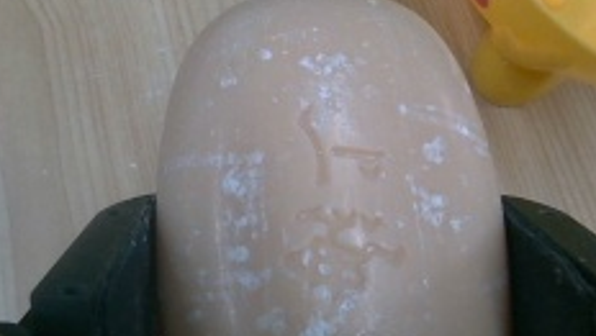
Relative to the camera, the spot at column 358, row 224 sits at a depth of 0.077 m.
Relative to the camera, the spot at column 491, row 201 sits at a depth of 0.088 m.
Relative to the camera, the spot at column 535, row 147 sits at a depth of 0.202 m.
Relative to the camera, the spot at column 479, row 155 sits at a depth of 0.089 m.
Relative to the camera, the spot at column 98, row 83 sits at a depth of 0.199 m.
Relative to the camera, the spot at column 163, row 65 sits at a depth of 0.203 m.
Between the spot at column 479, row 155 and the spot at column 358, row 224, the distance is 0.025 m.
